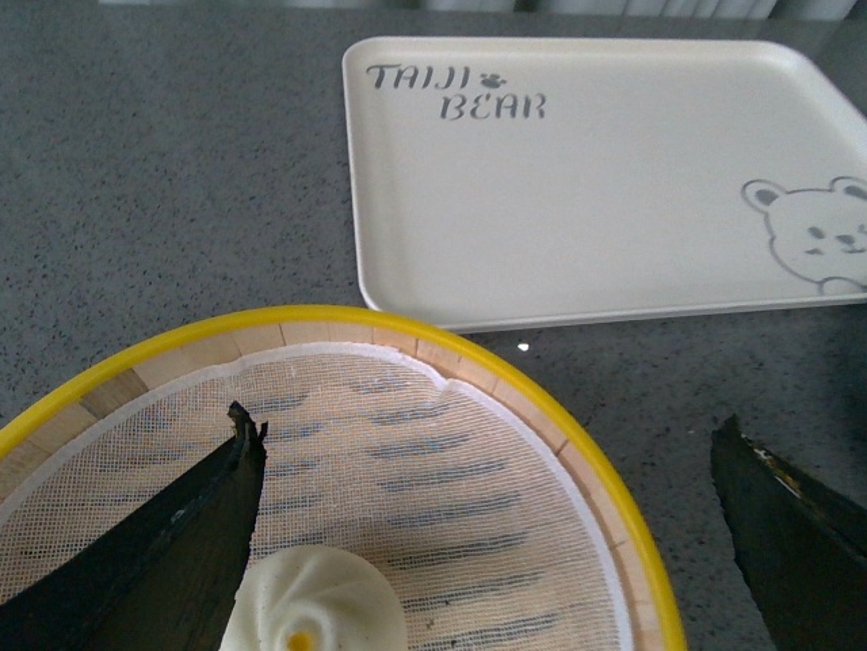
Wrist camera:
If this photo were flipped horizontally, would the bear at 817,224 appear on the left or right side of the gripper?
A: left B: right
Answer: A
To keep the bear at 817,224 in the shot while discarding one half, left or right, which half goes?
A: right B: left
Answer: B
